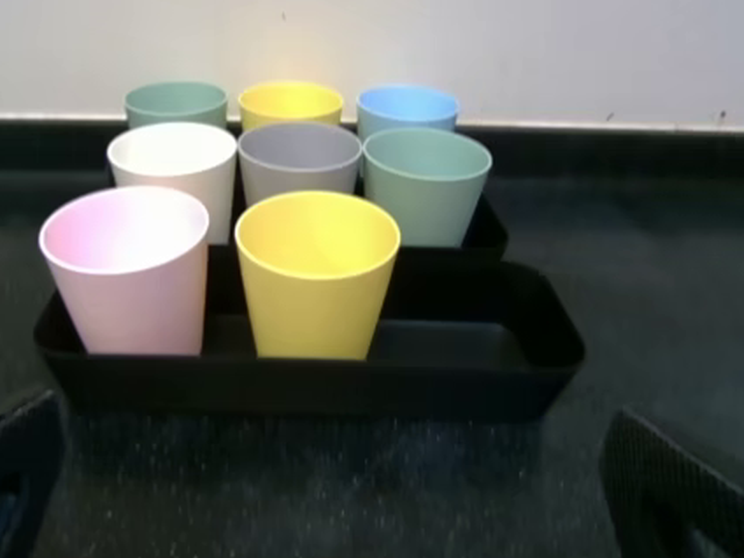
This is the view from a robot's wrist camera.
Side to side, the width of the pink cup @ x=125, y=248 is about 66mm.
